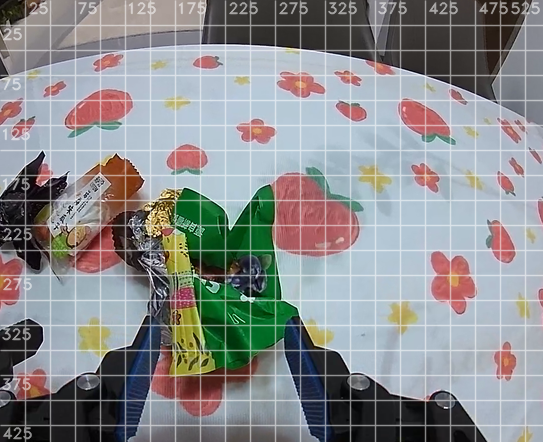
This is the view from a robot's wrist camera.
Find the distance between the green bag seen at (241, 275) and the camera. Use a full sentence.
The distance from the camera to the green bag seen at (241, 275) comes out to 15.1 centimeters.
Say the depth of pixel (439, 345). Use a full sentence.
The z-distance from the camera to pixel (439, 345) is 19.4 centimeters.
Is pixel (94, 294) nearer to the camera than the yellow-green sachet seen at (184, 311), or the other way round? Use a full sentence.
Of the yellow-green sachet seen at (184, 311) and pixel (94, 294), the shallower in depth is the yellow-green sachet seen at (184, 311).
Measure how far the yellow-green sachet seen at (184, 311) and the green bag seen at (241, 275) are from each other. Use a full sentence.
A string stretched from the yellow-green sachet seen at (184, 311) to the green bag seen at (241, 275) would measure 3.7 centimeters.
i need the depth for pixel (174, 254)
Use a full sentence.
Measured from the camera, pixel (174, 254) is 13.9 centimeters away.
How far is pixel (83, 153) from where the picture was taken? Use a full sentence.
Pixel (83, 153) appears at a camera distance of 24.2 centimeters.
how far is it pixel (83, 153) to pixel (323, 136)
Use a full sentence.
distance from pixel (83, 153) to pixel (323, 136) is roughly 22.6 centimeters
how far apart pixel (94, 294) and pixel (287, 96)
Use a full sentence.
The actual distance between pixel (94, 294) and pixel (287, 96) is close to 26.3 centimeters.
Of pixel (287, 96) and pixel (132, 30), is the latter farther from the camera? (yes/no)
yes
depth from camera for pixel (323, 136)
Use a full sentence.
Pixel (323, 136) sits 28.4 centimeters from the camera.
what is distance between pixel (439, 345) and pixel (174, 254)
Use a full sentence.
Pixel (174, 254) lies at a distance from pixel (439, 345) of about 19.9 centimeters.
